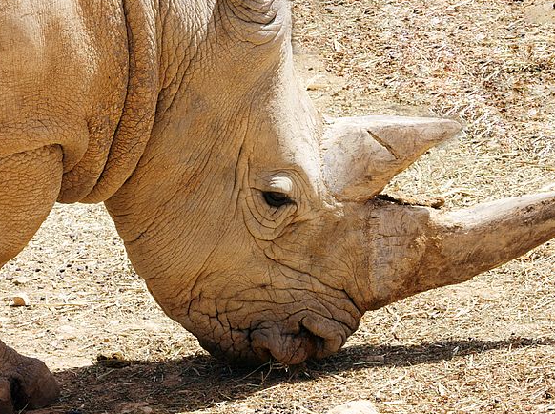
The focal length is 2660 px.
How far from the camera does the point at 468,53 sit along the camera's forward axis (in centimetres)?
2111

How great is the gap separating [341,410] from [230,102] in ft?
4.64

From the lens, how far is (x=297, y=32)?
22992 millimetres

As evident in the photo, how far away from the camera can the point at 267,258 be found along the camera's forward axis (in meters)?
11.9

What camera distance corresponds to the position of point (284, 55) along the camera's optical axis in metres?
11.6

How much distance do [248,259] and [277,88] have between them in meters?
0.85

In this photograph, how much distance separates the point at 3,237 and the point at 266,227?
1.41m

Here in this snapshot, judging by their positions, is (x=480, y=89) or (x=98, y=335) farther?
(x=480, y=89)

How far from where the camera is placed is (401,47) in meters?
21.8

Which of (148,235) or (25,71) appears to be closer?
(25,71)

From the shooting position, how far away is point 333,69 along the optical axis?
21743 mm

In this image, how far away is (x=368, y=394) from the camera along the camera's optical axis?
11512 mm

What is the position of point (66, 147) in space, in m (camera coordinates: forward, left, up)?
(10.74, 0.85, 0.24)

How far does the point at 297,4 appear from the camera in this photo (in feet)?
77.1

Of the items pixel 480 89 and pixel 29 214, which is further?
pixel 480 89

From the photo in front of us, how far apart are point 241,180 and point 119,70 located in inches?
46.6

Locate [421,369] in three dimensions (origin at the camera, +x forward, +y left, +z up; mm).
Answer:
(12050, -655, -738)

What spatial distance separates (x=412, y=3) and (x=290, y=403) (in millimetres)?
11639

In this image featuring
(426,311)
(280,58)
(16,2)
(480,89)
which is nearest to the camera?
(16,2)

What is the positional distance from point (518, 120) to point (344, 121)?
24.6 feet

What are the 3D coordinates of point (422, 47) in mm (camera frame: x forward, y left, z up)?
(21631, -1185, 1302)

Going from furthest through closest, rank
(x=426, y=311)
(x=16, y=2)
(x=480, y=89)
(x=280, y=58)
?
(x=480, y=89) → (x=426, y=311) → (x=280, y=58) → (x=16, y=2)

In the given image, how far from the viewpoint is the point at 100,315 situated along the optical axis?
15389 millimetres
